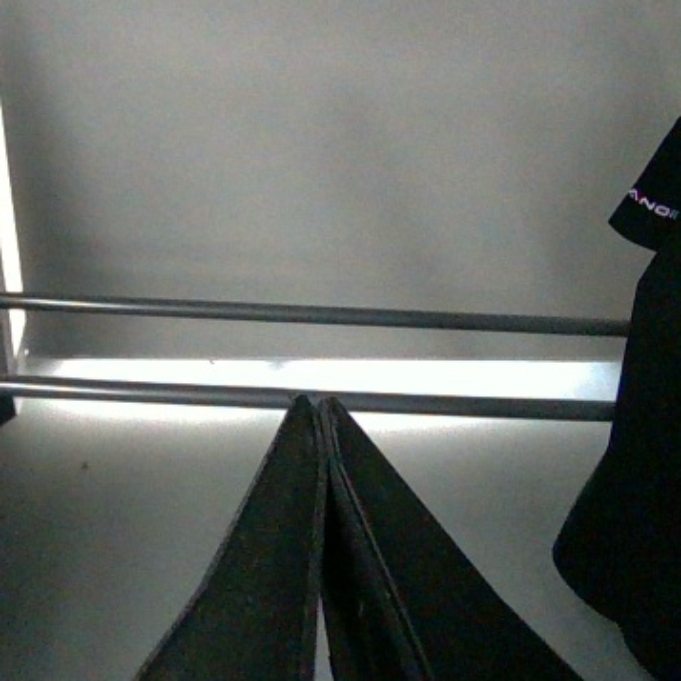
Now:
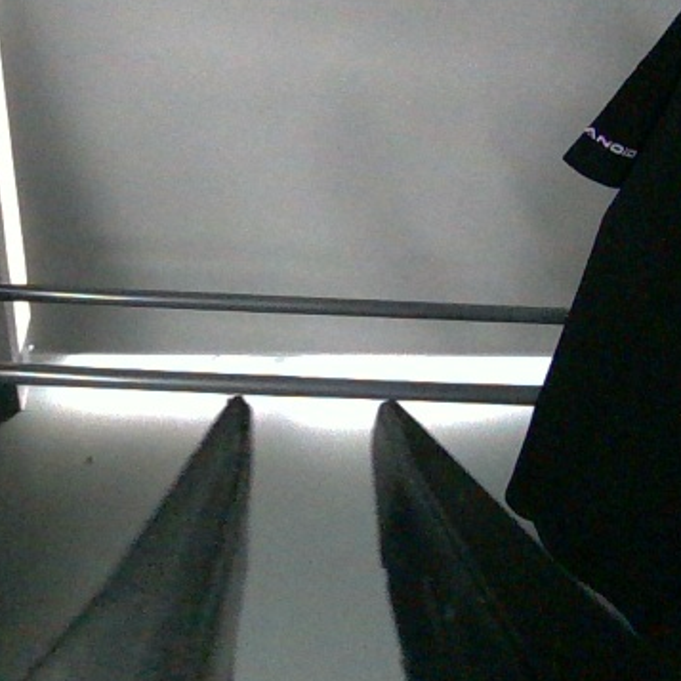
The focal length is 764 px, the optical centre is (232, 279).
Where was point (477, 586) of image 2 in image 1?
on the gripper
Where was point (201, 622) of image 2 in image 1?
on the gripper
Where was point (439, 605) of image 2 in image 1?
on the gripper
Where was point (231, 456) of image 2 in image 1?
on the gripper
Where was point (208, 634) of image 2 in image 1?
on the gripper
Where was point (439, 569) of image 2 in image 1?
on the gripper
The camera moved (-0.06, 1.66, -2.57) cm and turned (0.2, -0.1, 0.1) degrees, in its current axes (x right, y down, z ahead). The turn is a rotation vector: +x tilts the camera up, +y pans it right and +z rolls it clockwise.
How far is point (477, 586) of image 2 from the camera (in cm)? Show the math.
Match in image 1: it moves with the camera, so can't triangulate
Estimated depth ≈ 6.8 cm
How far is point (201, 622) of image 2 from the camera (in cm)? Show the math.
Match in image 1: it moves with the camera, so can't triangulate
Estimated depth ≈ 6.3 cm
